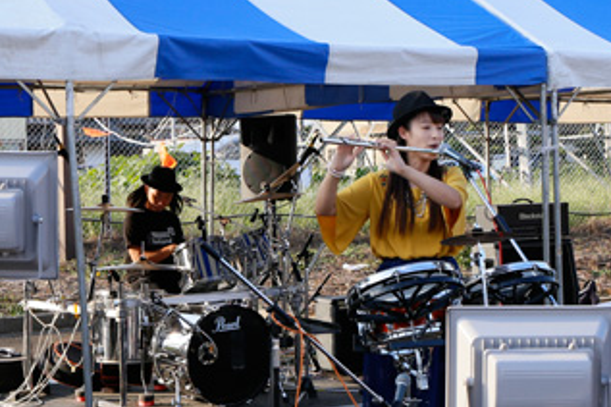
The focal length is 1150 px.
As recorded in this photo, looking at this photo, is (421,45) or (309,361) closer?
(421,45)

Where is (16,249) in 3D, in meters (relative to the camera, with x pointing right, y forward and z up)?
(-0.87, 3.43, -0.14)

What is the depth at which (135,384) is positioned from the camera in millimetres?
8573

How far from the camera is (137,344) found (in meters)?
8.03

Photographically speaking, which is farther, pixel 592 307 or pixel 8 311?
pixel 8 311

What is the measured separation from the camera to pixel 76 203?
17.2ft

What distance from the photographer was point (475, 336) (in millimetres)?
2886

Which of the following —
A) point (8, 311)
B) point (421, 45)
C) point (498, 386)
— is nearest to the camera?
point (498, 386)

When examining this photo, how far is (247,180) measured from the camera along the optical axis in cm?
946

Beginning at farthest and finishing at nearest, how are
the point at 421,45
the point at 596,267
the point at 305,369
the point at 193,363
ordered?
the point at 596,267 > the point at 305,369 > the point at 193,363 > the point at 421,45

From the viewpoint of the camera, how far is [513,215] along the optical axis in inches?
407

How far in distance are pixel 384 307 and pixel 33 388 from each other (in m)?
4.59

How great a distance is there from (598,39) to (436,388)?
10.6 ft

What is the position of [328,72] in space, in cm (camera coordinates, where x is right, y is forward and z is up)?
(12, 598, 68)

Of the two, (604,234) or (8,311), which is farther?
(604,234)

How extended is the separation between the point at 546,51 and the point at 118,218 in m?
10.5

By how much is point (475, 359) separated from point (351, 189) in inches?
79.1

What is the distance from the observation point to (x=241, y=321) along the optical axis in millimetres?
7621

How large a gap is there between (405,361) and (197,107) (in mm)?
6158

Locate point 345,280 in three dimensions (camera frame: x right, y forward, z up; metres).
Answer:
(0.51, 14.29, -0.96)

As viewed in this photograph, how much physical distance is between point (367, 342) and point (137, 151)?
16342 mm

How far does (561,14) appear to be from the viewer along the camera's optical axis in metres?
7.48

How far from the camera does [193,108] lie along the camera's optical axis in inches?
412
